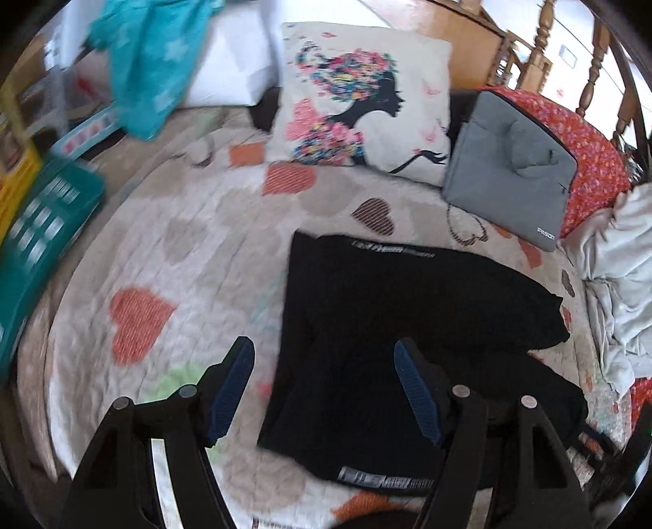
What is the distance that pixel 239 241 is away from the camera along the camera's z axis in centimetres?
32.1

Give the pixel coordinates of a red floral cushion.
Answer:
[591, 138]

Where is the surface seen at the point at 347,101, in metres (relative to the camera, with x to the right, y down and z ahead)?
(0.041, -0.313, 0.375)

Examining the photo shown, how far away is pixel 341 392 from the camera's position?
0.213 m

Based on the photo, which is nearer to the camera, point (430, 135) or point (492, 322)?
point (492, 322)

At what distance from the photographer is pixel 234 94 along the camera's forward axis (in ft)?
1.429

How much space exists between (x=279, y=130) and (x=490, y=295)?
1.535 feet

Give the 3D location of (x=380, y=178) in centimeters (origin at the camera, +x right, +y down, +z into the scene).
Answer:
(11.1, -19.0, 46.4)

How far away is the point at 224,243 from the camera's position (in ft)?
1.026

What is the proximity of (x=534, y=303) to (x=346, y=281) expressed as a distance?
336mm

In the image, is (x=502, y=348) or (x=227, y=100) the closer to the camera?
(x=502, y=348)

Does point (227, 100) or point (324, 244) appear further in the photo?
point (227, 100)

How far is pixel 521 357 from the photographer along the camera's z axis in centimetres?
26.9

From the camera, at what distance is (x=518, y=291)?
32.2 cm

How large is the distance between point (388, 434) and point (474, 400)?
178 millimetres

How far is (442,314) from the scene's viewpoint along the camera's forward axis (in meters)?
0.287

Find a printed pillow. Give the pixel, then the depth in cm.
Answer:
[363,106], 37.6 cm

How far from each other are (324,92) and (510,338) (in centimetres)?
51.6

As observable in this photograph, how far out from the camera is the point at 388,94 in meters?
0.365
